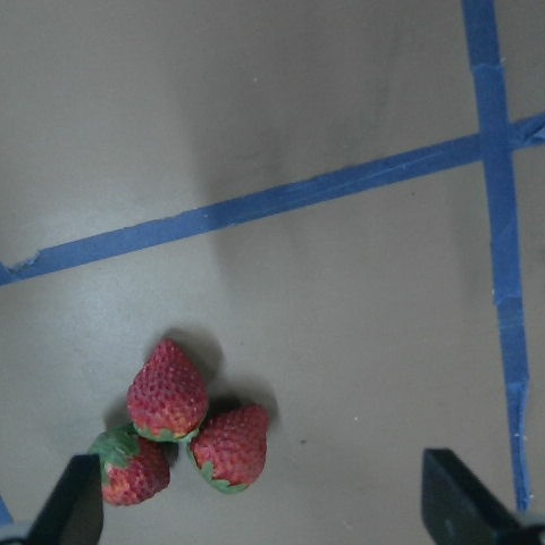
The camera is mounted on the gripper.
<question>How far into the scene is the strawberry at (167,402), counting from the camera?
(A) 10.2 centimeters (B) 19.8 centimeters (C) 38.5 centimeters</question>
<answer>(B) 19.8 centimeters</answer>
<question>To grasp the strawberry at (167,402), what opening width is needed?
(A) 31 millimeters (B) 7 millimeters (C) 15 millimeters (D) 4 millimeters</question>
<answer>(A) 31 millimeters</answer>
